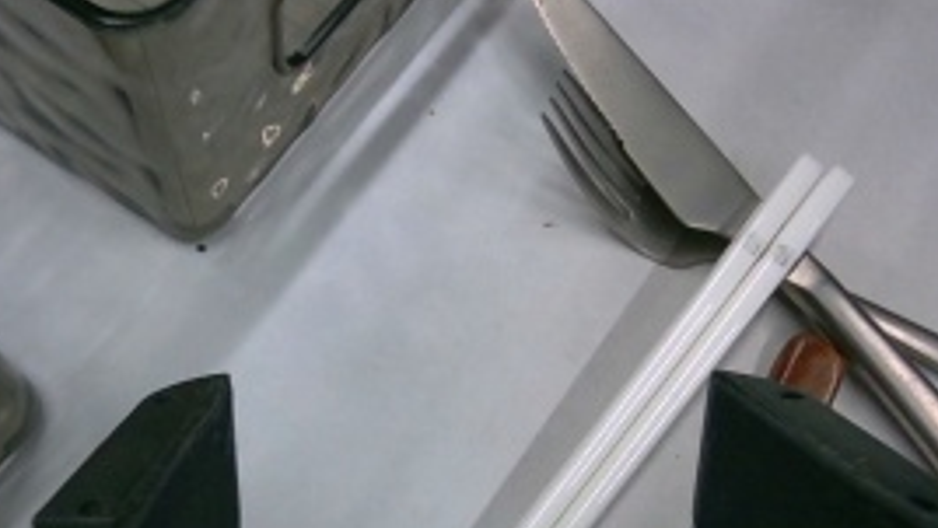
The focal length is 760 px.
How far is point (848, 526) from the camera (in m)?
0.074
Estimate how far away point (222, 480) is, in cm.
8.9
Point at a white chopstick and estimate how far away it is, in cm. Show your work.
Location: (789, 222)
Endpoints: (567, 464), (612, 498)
Span in the image = sqrt((612 - 567)^2 + (498 - 464)^2) = 56 px
Physical span: about 1.4 cm
Depth = focal length * physical span / span in the image = 760 * 1.4 / 56 = 19.0 cm
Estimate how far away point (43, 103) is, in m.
0.159
